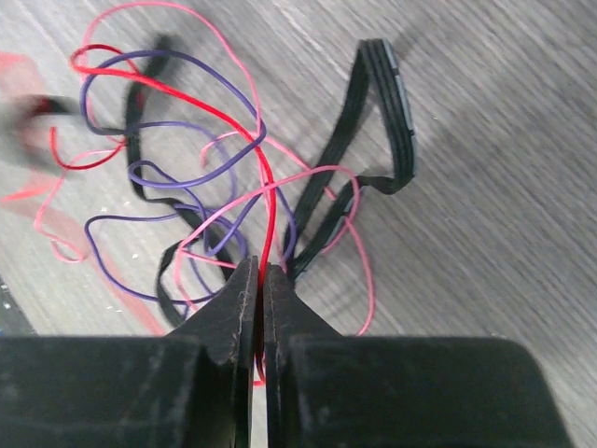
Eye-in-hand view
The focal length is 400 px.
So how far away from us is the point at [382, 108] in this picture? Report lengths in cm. Roughly 13.8 centimetres.
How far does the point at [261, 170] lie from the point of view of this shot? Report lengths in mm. Roughly 175 millimetres.
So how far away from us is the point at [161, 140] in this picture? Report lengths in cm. Roughly 19.9 centimetres.
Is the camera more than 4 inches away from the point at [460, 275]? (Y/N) Y.
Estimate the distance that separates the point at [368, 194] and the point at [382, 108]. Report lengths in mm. Roughly 33 millimetres.
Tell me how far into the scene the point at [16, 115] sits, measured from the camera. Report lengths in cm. Roughly 25.5 centimetres.
